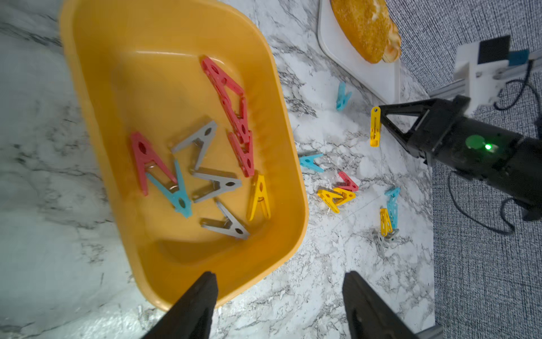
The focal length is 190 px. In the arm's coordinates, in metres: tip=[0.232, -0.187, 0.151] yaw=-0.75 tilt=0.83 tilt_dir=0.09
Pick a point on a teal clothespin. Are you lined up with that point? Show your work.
Teal clothespin: pixel (177, 197)
Where the gripper would land, going straight down: (201, 235)
Gap right in the picture ~ -0.026 m
Gap up in the picture ~ 0.038 m
Picture right, in the arm's axes = (cos(yaw), sin(yaw)) = (cos(-0.75), sin(-0.75)) = (0.732, -0.682)
Picture up, in the arm's axes = (-sin(yaw), cos(yaw)) = (0.682, 0.732)
Move = gap right * picture right + gap up * picture up = -0.026 * (0.732, -0.682) + 0.038 * (0.682, 0.732) = (0.007, 0.046) m
Goal = tip + move = (0.232, -0.187) + (0.007, 0.046) = (0.239, -0.141) m
Distance to move = sqrt(0.007**2 + 0.046**2) = 0.047 m
Lined up (within 0.02 m)? 0.047 >= 0.02, so no
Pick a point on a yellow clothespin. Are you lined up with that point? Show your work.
Yellow clothespin: pixel (375, 112)
Where the gripper would land, going straight down: (201, 235)
Gap right in the picture ~ 0.232 m
Gap up in the picture ~ 0.159 m
Picture right, in the arm's axes = (cos(yaw), sin(yaw)) = (cos(-0.75), sin(-0.75)) = (0.732, -0.682)
Picture up, in the arm's axes = (-sin(yaw), cos(yaw)) = (0.682, 0.732)
Move = gap right * picture right + gap up * picture up = 0.232 * (0.732, -0.682) + 0.159 * (0.682, 0.732) = (0.278, -0.042) m
Goal = tip + move = (0.232, -0.187) + (0.278, -0.042) = (0.510, -0.229) m
Distance to move = sqrt(0.278**2 + (-0.042)**2) = 0.281 m
Lined up (within 0.02 m)? 0.281 >= 0.02, so no
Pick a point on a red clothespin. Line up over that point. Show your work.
Red clothespin: pixel (221, 80)
Where the gripper would land, going straight down: (201, 235)
Gap right in the picture ~ 0.014 m
Gap up in the picture ~ 0.166 m
Picture right, in the arm's axes = (cos(yaw), sin(yaw)) = (cos(-0.75), sin(-0.75)) = (0.732, -0.682)
Picture up, in the arm's axes = (-sin(yaw), cos(yaw)) = (0.682, 0.732)
Move = gap right * picture right + gap up * picture up = 0.014 * (0.732, -0.682) + 0.166 * (0.682, 0.732) = (0.123, 0.112) m
Goal = tip + move = (0.232, -0.187) + (0.123, 0.112) = (0.355, -0.075) m
Distance to move = sqrt(0.123**2 + 0.112**2) = 0.166 m
Lined up to begin with (within 0.02 m)? 0.166 >= 0.02, so no
